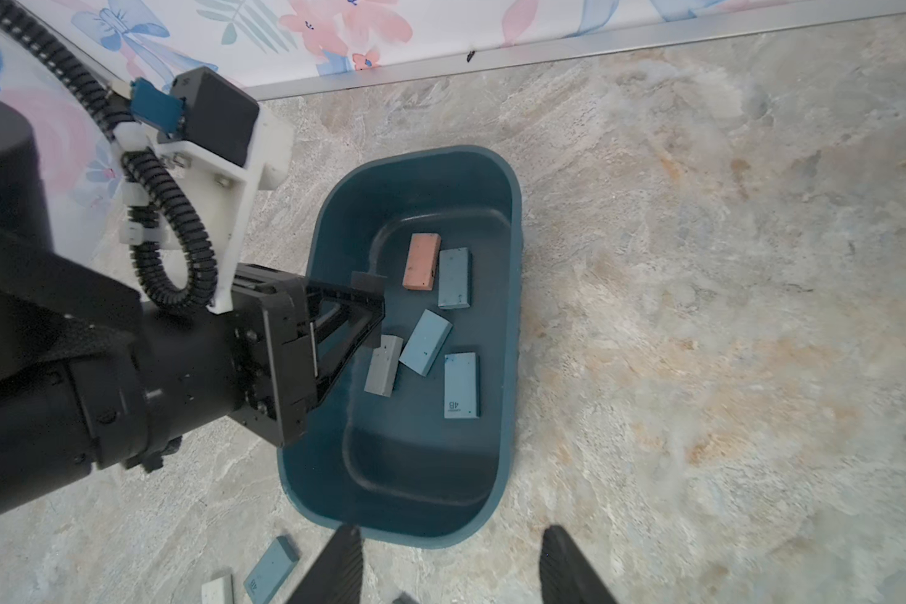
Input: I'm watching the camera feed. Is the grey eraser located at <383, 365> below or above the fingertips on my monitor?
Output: above
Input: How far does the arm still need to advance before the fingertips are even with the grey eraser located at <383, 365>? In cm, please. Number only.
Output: 21.4
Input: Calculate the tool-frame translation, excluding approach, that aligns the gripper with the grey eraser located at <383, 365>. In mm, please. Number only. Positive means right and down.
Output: [-58, 95]
